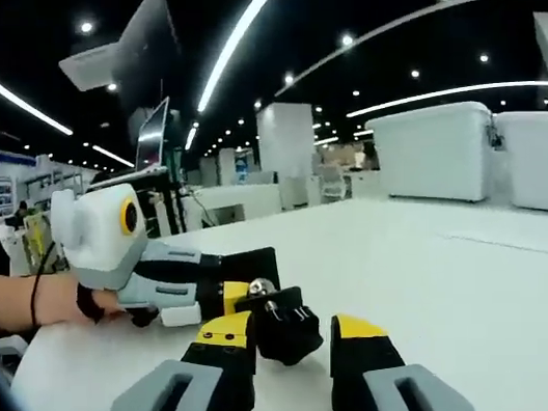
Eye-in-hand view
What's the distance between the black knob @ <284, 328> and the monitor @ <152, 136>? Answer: about 78.5 cm
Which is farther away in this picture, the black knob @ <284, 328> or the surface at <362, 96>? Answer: the surface at <362, 96>
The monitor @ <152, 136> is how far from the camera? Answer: about 67.0 cm
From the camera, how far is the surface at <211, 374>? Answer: about 5.2 cm
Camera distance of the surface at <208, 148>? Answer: about 506.2 cm
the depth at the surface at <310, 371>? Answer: about 10.8 cm
